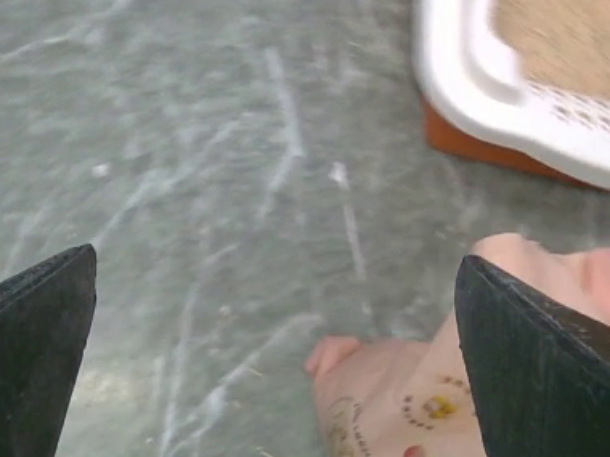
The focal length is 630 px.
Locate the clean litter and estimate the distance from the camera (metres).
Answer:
(577, 10), 0.565 metres

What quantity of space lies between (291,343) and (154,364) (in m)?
0.092

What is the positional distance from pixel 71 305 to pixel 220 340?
0.988 ft

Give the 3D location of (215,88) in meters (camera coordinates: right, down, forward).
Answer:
(-0.071, -0.111, 0.492)

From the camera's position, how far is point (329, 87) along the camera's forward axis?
1.678ft

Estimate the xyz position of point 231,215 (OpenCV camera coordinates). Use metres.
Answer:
(-0.053, -0.010, 0.460)

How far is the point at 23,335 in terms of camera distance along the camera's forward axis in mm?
111

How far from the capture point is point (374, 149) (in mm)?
499

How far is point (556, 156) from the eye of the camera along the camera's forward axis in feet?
1.316

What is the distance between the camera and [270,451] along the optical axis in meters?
0.412

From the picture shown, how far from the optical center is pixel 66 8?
49.1 centimetres

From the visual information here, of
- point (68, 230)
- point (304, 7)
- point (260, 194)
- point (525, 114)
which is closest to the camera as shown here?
point (525, 114)

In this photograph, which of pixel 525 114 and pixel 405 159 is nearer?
pixel 525 114

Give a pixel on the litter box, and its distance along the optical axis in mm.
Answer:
[463, 74], 398 mm

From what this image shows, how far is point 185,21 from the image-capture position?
19.97 inches

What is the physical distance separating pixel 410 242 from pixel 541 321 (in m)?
0.380

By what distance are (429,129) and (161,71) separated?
21.6 cm

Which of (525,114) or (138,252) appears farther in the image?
(138,252)

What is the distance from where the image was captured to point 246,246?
0.454 m
